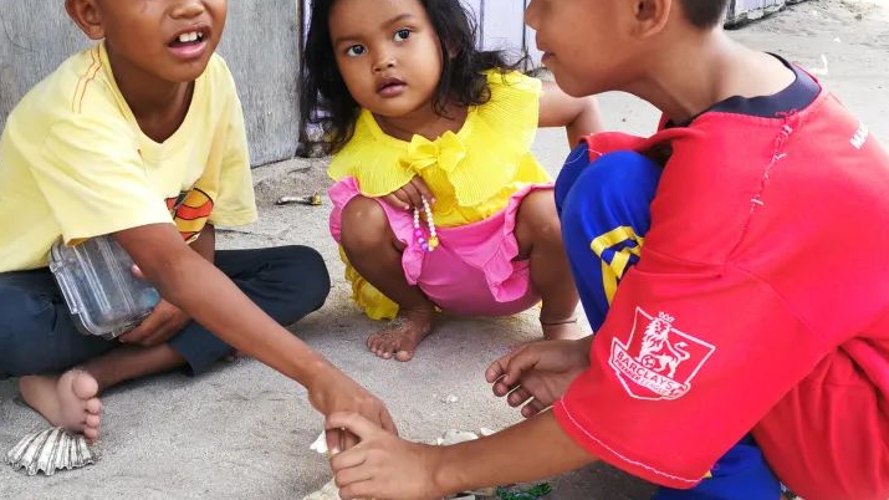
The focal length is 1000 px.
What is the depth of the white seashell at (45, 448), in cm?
170.3
